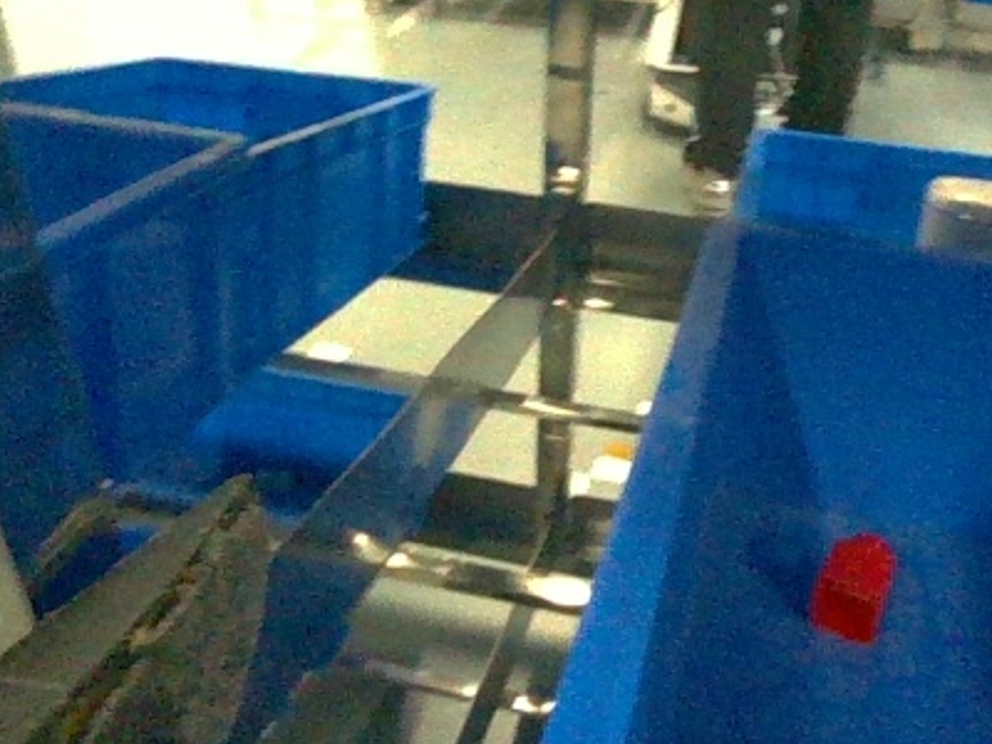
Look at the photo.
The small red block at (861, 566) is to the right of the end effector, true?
yep
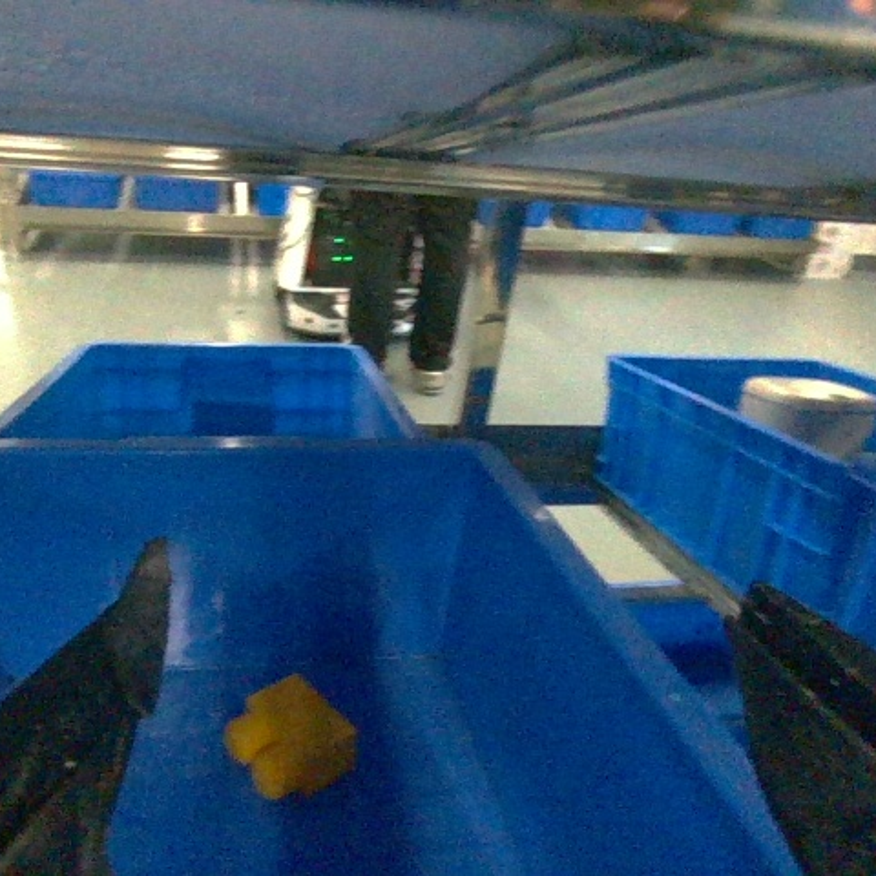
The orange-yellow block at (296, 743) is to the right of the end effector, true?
nope
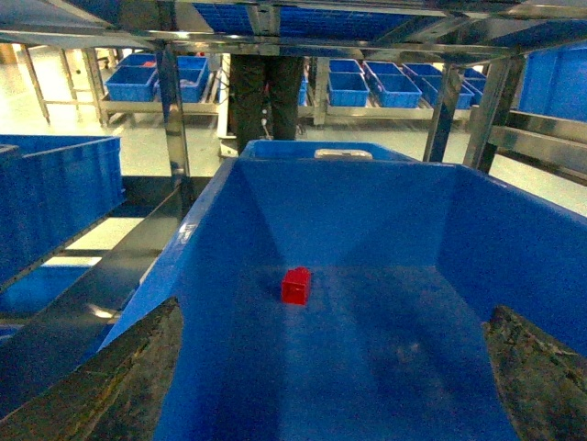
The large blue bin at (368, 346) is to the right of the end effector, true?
yep
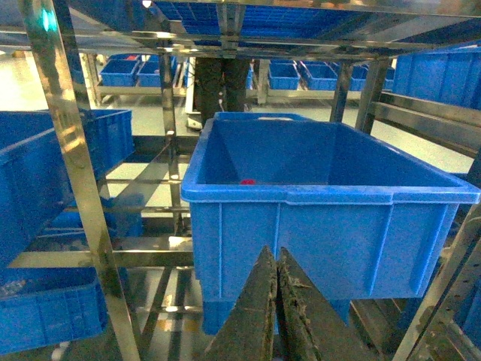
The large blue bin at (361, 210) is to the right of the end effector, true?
yep
